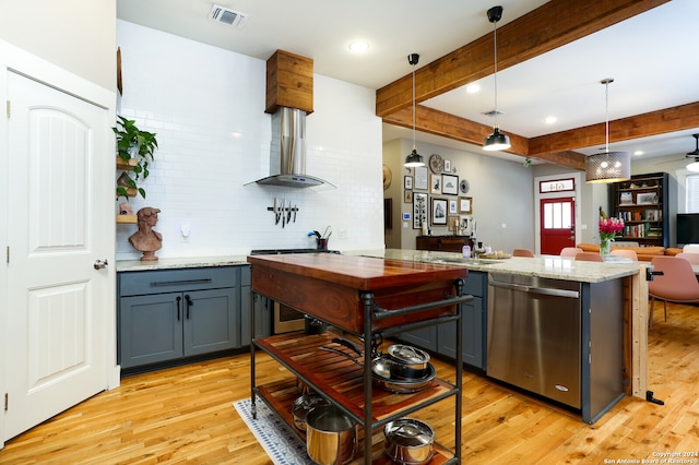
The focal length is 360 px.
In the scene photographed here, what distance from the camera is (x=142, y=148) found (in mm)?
2963

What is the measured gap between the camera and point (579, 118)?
5594mm

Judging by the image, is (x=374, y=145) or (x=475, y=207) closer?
(x=374, y=145)

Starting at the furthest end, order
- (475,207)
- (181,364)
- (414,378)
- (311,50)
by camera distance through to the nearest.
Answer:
(475,207), (311,50), (181,364), (414,378)

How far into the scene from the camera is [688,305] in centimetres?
540

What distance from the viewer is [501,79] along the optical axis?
4.16m

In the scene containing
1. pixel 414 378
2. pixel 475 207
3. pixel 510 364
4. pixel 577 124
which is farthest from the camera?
pixel 475 207

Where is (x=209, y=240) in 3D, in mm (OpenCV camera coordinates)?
(-1377, 80, 3488)

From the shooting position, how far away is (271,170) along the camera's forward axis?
12.4 ft

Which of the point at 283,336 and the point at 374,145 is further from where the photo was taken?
the point at 374,145

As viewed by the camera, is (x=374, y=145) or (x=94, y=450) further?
(x=374, y=145)

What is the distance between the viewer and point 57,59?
2156 mm

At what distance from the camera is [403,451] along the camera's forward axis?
5.08ft

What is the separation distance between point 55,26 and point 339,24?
2.05m

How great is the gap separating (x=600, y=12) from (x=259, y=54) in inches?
117

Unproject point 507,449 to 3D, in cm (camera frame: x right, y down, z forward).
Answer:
(82, 112, 184)

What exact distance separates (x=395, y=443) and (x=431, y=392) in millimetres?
328

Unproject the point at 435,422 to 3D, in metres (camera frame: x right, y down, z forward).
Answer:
(0.50, 1.11, 2.07)

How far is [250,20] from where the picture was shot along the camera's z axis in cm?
309

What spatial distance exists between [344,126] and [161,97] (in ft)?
6.60

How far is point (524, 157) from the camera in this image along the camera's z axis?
24.9ft

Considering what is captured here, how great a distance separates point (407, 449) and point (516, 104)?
4853mm

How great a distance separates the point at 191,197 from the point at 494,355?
2.96m
